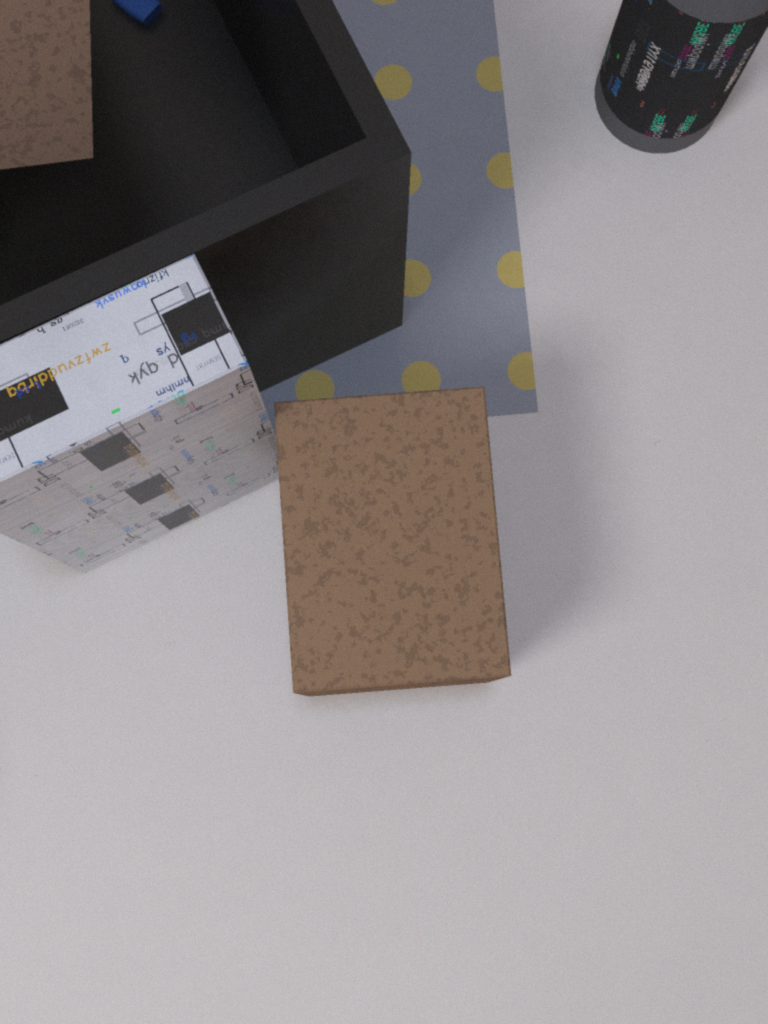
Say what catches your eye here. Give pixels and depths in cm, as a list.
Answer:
- box (390,542): 43.2 cm

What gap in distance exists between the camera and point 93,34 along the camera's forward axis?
56.2 centimetres

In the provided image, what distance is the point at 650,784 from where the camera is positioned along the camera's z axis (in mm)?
514

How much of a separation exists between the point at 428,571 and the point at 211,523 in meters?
0.134

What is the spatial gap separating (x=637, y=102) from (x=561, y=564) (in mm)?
193

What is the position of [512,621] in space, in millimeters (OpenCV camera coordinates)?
(53, 45, 525)

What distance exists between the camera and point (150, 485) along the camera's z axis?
442mm

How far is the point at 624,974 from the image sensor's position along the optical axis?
1.649 feet

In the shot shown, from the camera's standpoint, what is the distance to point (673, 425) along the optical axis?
0.538 m

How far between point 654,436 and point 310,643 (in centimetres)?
19.3

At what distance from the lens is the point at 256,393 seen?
0.398m

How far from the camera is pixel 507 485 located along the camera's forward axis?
1.751ft

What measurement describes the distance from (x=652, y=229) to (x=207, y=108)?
202 mm

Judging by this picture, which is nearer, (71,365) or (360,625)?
(71,365)

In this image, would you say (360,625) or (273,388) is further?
(273,388)

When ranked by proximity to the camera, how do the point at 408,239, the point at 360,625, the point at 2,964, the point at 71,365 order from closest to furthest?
the point at 71,365 → the point at 360,625 → the point at 2,964 → the point at 408,239

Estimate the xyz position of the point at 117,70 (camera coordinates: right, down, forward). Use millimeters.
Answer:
(-118, -195, 559)

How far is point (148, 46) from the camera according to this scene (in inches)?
22.08
